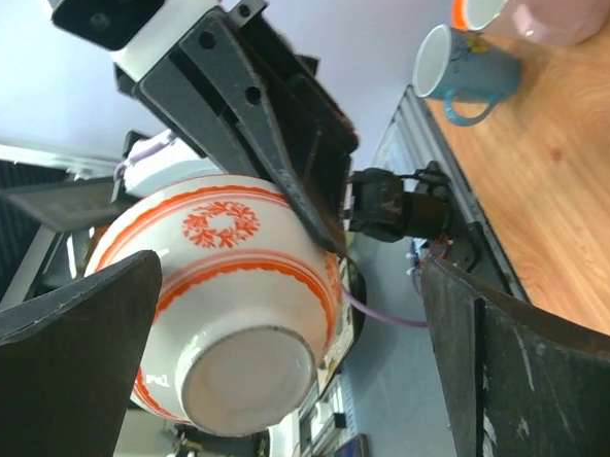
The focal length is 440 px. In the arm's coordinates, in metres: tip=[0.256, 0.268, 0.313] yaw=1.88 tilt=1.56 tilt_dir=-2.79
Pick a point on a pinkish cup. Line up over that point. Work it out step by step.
Pinkish cup: at (543, 3)
Spot straight below the gripper: right of the picture
Offset right in the picture ≈ 0.003 m
Offset up in the picture ≈ 0.290 m
Picture right, in the arm's axes = (cos(yaw), sin(yaw)) = (cos(1.88), sin(1.88)) = (-0.304, 0.953)
Picture up, in the arm's axes = (-sin(yaw), cos(yaw)) = (-0.953, -0.304)
Move = offset right × picture right + offset up × picture up = 0.003 × (-0.304, 0.953) + 0.290 × (-0.953, -0.304) = (-0.277, -0.085) m
Goal = tip + move = (0.256, 0.268) + (-0.277, -0.085) = (-0.021, 0.183) m
Distance to move = √((-0.277)² + (-0.085)²) = 0.290 m
Already lined up (within 0.02 m)? 0.290 ≥ 0.02, so no
